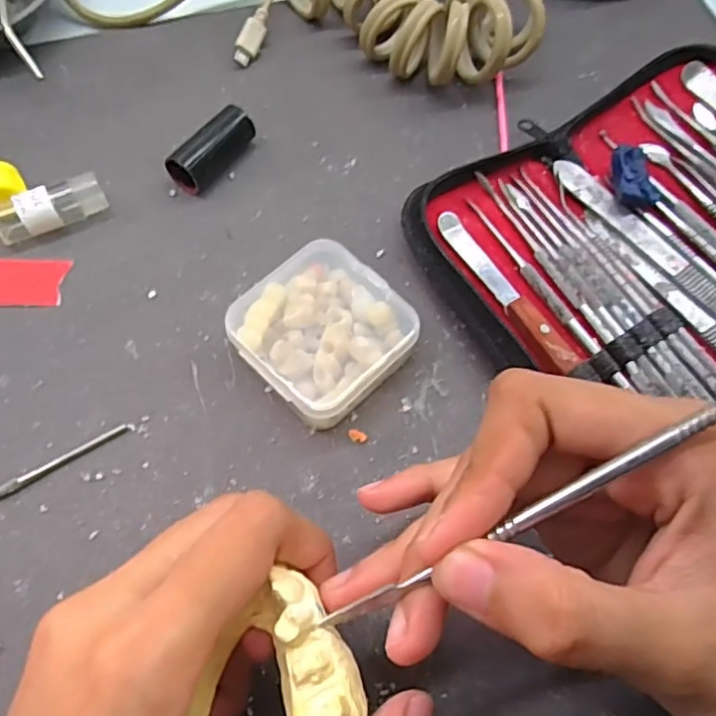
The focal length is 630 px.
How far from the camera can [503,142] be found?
28.8 centimetres

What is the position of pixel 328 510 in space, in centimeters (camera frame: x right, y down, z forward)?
(-1.0, 5.3, 21.7)

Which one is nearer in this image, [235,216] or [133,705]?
[133,705]

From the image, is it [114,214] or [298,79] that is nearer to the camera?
[114,214]

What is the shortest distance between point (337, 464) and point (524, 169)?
0.153 m

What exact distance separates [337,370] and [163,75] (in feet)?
0.582

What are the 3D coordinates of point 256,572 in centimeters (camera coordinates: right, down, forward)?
(-2.4, 5.1, 14.9)

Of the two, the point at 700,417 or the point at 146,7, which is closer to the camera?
the point at 700,417

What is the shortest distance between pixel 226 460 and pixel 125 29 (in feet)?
0.760

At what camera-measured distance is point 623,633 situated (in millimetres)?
126

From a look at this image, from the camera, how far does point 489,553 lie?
0.136m

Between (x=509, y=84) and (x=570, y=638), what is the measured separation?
264 mm

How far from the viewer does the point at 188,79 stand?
299mm

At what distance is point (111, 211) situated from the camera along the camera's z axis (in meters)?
0.266

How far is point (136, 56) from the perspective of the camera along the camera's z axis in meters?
0.305

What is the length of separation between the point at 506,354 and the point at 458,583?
11.0 cm

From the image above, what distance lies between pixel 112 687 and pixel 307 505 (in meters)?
0.095

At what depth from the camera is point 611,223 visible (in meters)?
0.263

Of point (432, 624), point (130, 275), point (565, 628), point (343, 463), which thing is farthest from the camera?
point (130, 275)

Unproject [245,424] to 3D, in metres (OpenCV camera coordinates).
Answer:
(-0.041, 0.024, 0.229)

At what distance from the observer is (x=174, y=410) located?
0.230 metres

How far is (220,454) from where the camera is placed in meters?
0.223

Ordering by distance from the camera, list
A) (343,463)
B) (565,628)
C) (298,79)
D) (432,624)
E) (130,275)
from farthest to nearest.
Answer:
(298,79) > (130,275) > (343,463) > (432,624) > (565,628)
